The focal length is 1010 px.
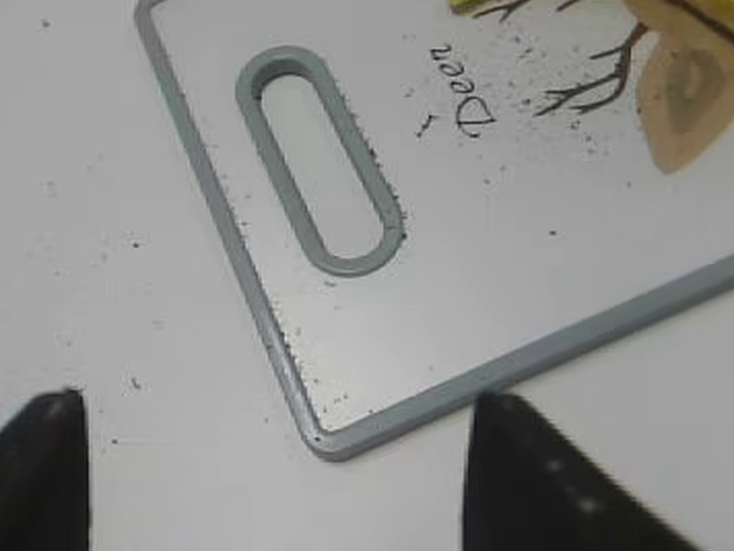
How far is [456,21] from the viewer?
42.3 centimetres

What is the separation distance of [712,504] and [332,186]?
17.2cm

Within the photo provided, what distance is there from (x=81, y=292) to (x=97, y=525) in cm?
9.1

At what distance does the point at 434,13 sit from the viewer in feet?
1.40

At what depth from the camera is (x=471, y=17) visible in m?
0.42

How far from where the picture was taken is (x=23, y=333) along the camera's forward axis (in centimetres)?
39.3

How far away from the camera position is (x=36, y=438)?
0.10m

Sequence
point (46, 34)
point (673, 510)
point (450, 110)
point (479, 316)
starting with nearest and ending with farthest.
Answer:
1. point (673, 510)
2. point (479, 316)
3. point (450, 110)
4. point (46, 34)

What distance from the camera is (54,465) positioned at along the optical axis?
99 mm

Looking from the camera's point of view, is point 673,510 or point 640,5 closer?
point 673,510

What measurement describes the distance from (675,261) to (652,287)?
0.044ft

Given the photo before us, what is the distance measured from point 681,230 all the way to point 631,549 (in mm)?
306

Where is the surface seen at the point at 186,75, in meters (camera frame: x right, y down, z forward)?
(-0.078, -0.086, 0.428)

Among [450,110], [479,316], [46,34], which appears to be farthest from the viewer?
[46,34]

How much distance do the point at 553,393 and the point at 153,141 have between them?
191 mm

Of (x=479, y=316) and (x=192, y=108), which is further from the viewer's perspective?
(x=192, y=108)

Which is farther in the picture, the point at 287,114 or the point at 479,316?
the point at 287,114

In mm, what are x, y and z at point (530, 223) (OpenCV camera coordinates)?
(60, -20, 385)

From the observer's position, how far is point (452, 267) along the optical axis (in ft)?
1.25

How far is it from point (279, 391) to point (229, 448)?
27 mm

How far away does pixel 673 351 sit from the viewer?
368 millimetres

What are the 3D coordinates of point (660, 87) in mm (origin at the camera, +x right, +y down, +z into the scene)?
(112, -73, 402)

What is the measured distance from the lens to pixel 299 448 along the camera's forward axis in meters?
0.37
